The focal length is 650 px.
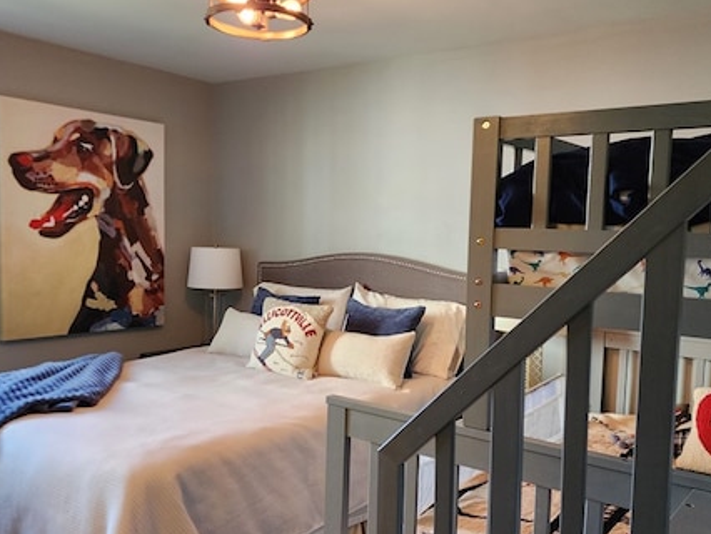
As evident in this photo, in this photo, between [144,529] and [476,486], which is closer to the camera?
[144,529]

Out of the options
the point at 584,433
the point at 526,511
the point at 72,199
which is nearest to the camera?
the point at 584,433

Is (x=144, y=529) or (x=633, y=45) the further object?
(x=633, y=45)

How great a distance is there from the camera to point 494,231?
148cm

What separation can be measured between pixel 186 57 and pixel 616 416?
9.99ft

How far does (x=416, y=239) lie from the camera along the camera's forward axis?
3.72m

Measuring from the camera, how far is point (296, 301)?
12.0ft

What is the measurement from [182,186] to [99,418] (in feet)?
7.77

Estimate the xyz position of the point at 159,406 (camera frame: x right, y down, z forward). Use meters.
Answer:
(-0.77, 0.55, 2.54)

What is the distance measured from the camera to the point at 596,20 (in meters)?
3.00

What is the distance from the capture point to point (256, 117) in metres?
4.40

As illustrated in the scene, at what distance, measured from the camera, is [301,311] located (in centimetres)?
334

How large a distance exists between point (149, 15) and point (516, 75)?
181cm

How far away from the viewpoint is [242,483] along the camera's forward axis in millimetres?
2129

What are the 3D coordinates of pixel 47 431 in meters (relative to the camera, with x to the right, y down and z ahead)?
(-1.05, 0.56, 2.22)

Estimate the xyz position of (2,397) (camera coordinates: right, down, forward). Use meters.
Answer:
(-1.33, 0.50, 2.46)

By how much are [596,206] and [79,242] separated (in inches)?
128

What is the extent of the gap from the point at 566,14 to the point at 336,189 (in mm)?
1677

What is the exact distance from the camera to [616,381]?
2877 millimetres

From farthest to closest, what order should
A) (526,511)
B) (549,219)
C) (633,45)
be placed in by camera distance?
(633,45), (526,511), (549,219)

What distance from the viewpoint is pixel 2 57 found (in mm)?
3513

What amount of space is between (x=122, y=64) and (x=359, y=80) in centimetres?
144

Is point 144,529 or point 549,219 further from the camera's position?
point 144,529
